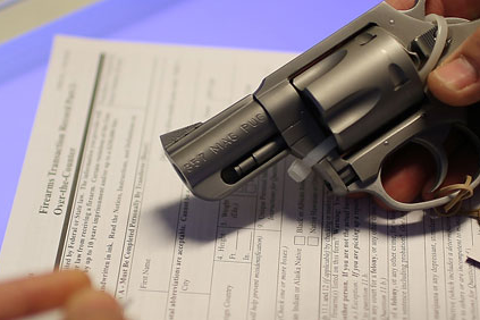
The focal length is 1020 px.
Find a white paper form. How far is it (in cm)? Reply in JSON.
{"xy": [351, 316], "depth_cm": 35.9}
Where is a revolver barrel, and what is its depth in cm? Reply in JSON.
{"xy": [224, 149], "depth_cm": 35.6}
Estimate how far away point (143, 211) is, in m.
0.387
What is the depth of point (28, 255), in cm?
37.3
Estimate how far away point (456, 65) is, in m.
0.361
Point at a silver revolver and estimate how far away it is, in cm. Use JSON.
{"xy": [397, 114], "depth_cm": 36.6}
